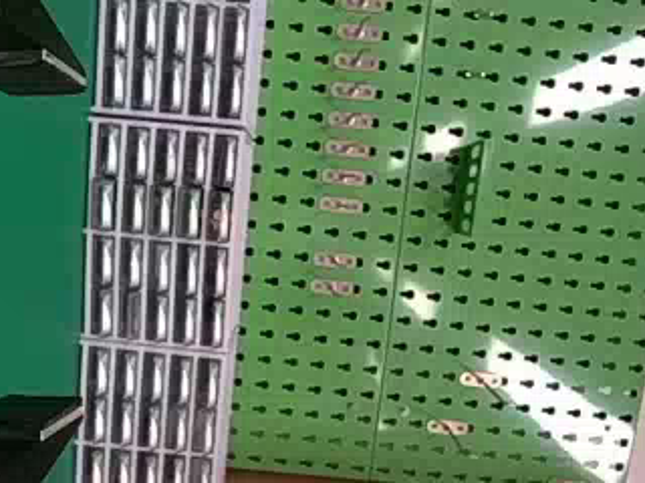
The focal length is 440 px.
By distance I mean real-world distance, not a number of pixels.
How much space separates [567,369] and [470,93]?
543 mm

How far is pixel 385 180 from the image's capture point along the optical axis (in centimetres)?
78.8

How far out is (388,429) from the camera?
836mm

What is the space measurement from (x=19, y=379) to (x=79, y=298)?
0.151 metres

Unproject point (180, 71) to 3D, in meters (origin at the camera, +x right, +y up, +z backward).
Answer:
(-0.201, 0.241, -0.603)

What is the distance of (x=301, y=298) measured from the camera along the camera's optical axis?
80.1 centimetres

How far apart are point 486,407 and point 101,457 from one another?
0.683 m

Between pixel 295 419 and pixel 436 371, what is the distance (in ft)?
0.925

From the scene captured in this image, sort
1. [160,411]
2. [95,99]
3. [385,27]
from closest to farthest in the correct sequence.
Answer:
1. [95,99]
2. [160,411]
3. [385,27]

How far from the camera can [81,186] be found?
59.8 centimetres

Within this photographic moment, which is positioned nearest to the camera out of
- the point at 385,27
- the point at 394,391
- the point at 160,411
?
the point at 160,411

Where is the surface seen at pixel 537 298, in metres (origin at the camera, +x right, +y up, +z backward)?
(0.394, -0.106, -0.826)

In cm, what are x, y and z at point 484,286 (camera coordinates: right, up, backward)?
(29.6, -8.3, -81.8)

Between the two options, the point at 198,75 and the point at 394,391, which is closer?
the point at 198,75

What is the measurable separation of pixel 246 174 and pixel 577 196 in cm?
59.1

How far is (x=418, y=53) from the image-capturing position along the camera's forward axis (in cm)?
77.0

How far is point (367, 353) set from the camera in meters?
0.817

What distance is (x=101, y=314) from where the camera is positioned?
62.8 centimetres

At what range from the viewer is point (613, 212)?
0.817 meters

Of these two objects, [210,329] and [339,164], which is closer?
[210,329]

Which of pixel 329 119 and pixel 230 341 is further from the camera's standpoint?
pixel 329 119

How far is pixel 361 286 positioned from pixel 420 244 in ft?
0.428

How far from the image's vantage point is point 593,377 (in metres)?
0.848
